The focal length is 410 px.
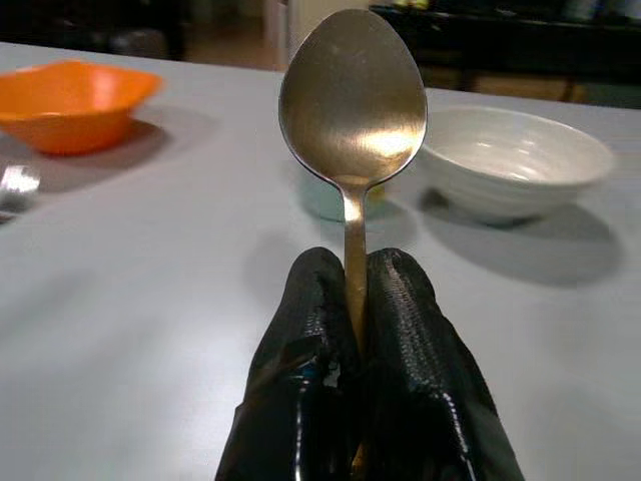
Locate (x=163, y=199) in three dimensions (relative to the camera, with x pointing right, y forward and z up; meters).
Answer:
(-0.132, 0.343, 0.033)

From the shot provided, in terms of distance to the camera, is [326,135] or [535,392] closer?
[326,135]

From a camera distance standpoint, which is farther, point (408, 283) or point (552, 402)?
point (552, 402)

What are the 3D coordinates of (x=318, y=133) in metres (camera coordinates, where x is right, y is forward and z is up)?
(0.000, 0.124, 0.032)

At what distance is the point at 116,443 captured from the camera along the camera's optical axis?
0.578 ft

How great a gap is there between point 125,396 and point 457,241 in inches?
9.42

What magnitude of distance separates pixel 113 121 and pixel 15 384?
0.894 ft

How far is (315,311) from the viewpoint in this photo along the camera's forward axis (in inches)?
2.76

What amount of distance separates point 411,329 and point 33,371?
216 mm

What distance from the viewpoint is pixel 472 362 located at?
6.6 centimetres

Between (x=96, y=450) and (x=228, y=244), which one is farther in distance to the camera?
(x=228, y=244)

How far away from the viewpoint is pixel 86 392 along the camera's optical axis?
196 mm

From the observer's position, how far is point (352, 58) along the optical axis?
4.86 inches

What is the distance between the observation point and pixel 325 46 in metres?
0.12

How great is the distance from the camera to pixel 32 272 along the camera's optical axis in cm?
26.4

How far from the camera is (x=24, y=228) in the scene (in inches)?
11.90

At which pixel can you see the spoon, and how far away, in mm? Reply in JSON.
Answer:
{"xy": [353, 129], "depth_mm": 123}

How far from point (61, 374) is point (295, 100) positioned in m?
0.18
